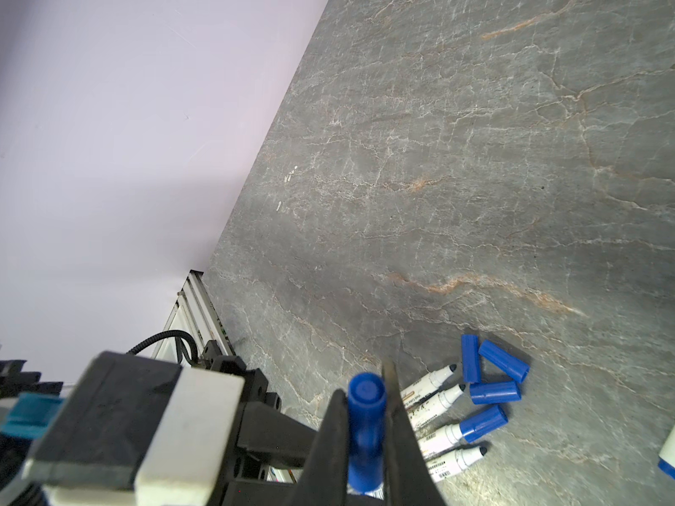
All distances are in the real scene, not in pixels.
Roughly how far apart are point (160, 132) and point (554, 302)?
643mm

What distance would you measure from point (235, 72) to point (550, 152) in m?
0.562

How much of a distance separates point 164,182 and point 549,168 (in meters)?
0.631

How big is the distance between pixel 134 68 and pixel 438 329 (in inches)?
23.69

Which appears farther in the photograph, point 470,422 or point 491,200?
point 491,200

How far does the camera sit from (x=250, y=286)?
50.0 centimetres

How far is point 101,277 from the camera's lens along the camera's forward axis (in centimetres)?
61.0

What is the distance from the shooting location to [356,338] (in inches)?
12.58

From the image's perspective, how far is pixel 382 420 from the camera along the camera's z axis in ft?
0.268

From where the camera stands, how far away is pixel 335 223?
389 mm

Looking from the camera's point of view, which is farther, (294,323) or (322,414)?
(294,323)

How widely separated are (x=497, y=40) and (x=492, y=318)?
0.270 metres

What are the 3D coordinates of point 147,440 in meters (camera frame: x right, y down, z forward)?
(-0.053, 0.049, 0.087)

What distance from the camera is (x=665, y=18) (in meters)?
0.184

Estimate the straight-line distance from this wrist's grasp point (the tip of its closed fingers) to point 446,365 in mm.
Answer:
179

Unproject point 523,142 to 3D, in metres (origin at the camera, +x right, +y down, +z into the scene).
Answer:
(0.168, -0.093, 0.237)

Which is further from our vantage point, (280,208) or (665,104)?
(280,208)

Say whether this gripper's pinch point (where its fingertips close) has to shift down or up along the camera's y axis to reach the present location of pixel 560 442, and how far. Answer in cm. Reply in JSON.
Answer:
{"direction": "down", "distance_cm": 7.2}

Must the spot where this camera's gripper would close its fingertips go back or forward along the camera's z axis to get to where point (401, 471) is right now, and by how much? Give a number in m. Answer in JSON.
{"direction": "back", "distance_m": 0.033}

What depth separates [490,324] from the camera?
0.226 m

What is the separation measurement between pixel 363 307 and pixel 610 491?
0.734 feet

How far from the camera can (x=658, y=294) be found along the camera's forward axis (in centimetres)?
16.0

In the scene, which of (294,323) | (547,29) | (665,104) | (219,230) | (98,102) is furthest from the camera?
(219,230)

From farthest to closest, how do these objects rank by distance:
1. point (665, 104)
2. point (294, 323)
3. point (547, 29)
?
point (294, 323) → point (547, 29) → point (665, 104)

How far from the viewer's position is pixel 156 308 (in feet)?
2.281

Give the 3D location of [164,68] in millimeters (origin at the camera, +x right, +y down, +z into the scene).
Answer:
(-295, -299, 511)

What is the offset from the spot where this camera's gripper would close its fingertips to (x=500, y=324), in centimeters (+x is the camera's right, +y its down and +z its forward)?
(12.5, 0.7, 12.5)
